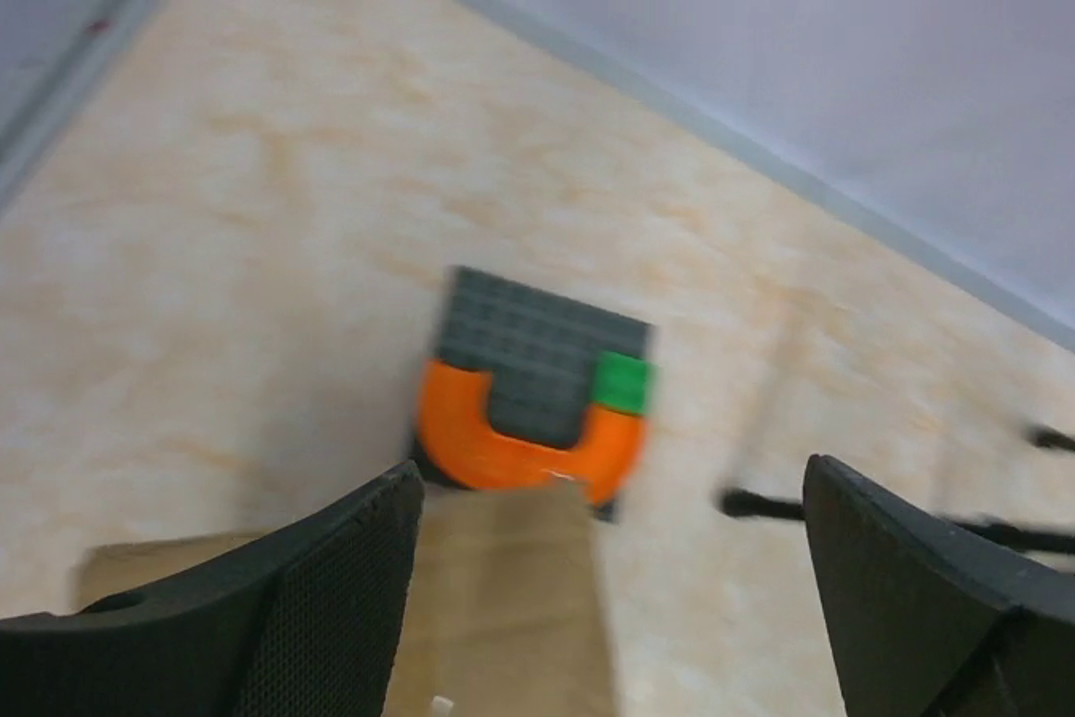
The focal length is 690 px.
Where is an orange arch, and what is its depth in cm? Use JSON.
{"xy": [519, 447], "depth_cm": 38.1}
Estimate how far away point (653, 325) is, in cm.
45.4
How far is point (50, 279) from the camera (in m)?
0.35
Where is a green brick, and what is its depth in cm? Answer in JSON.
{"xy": [623, 383], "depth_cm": 40.8}
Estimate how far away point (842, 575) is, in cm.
12.5
